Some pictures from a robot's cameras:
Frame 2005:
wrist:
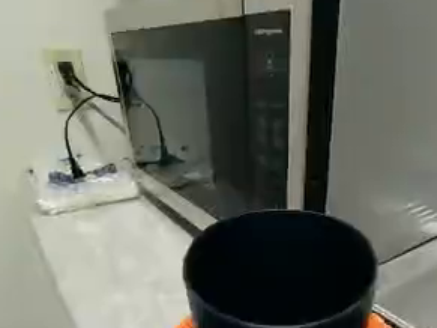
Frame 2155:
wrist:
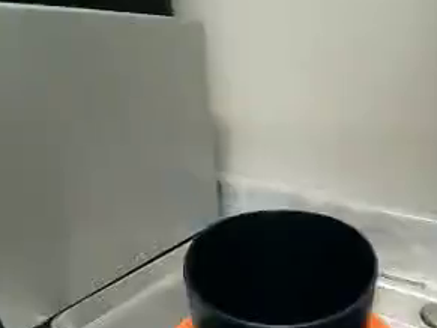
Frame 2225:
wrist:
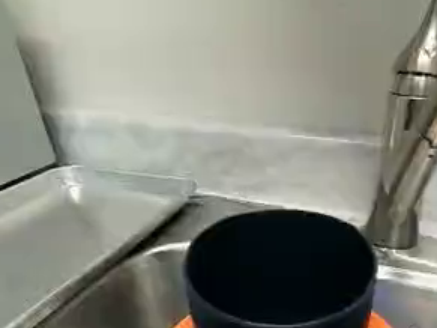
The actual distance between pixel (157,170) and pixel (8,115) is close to 187 mm.
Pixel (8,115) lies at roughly 525 mm from the camera.
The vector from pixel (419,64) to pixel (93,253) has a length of 354 mm.
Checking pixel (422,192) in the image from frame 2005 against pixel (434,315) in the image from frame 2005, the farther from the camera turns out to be pixel (422,192) in the image from frame 2005.
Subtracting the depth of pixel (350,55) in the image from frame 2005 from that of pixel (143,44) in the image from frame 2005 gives 265 mm.
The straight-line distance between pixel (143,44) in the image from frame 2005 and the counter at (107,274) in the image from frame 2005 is 315 mm.
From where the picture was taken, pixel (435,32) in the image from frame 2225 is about 288 mm away.
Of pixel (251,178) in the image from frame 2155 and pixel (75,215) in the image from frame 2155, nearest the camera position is pixel (75,215) in the image from frame 2155.
